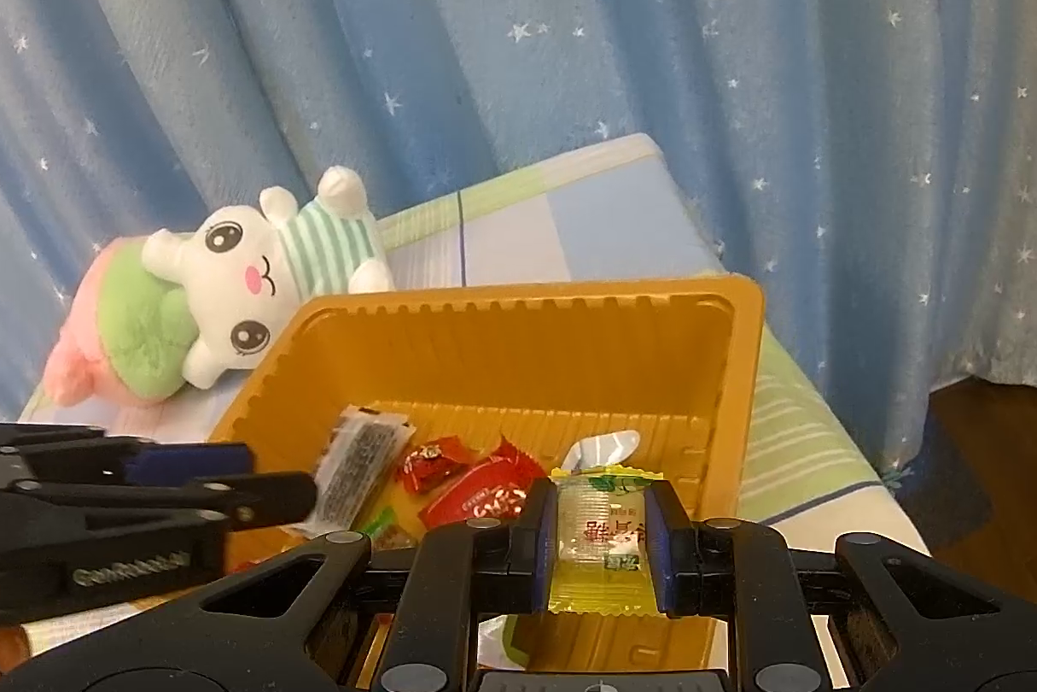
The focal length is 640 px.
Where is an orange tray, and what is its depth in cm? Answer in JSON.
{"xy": [547, 366], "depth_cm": 32.1}
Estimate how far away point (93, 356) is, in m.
0.379
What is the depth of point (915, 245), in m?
0.713
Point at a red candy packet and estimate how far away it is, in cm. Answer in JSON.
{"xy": [438, 459], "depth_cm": 31.0}
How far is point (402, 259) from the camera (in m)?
0.507
